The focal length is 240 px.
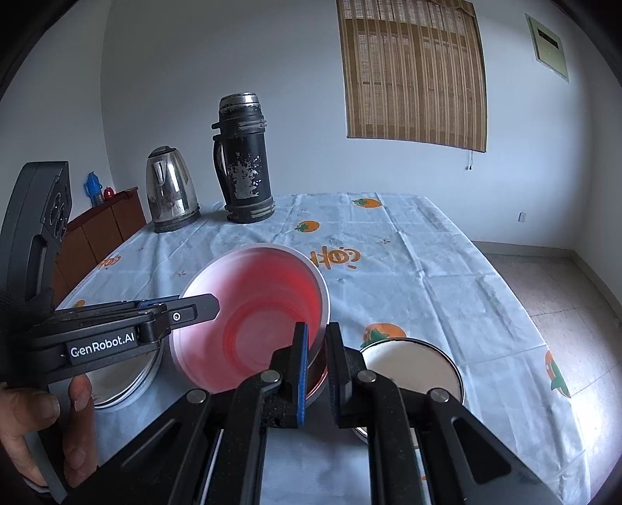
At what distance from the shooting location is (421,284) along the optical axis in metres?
0.34

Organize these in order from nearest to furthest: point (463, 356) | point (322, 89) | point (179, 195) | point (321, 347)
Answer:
1. point (321, 347)
2. point (463, 356)
3. point (179, 195)
4. point (322, 89)

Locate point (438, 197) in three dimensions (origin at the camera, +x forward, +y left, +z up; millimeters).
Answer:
(1706, -1021, 570)

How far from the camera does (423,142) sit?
1.51 m

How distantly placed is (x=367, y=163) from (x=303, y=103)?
671mm

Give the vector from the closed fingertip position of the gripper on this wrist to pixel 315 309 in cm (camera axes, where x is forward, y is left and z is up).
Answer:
(1.9, 0.0, 1.1)

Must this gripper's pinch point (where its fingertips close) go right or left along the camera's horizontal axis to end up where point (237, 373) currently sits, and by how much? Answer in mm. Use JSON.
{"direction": "left", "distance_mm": 57}

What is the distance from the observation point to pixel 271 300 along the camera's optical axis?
0.605 ft

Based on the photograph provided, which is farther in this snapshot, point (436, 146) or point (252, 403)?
point (436, 146)

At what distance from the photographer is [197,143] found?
5.453ft

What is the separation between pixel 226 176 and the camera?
1.849ft

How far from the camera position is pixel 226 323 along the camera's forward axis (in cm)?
18.3

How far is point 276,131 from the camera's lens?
1583 millimetres

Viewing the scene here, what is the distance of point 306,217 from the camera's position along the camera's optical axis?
1.945 ft

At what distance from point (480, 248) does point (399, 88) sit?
5.182ft

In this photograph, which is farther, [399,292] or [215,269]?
[399,292]

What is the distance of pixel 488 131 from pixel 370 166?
1108 millimetres

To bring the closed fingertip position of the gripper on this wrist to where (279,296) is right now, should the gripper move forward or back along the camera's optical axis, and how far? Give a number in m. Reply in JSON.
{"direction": "forward", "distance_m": 0.051}

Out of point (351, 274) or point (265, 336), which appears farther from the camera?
point (351, 274)

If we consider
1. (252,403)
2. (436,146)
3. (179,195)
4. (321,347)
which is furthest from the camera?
(436,146)

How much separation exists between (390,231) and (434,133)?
61.05 inches

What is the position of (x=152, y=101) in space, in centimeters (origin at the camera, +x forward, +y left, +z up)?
(141.5, 147.5, 152.4)

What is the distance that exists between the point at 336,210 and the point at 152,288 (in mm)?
478

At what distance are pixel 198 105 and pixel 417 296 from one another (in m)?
2.10

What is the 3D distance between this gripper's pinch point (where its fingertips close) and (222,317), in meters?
0.09

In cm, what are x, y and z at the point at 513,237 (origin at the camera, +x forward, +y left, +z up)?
(173.8, -198.1, 29.8)

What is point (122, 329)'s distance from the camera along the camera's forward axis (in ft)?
0.25
